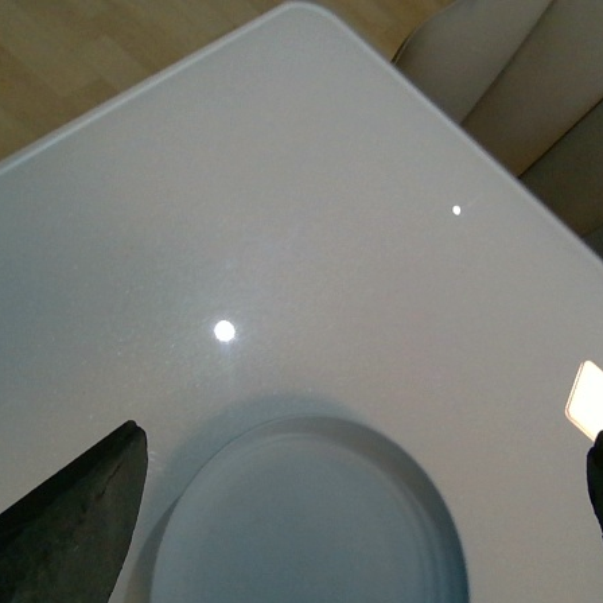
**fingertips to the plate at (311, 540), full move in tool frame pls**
left 1.1 cm, down 21.0 cm, forward 14.6 cm

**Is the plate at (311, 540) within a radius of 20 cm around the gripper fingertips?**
nope

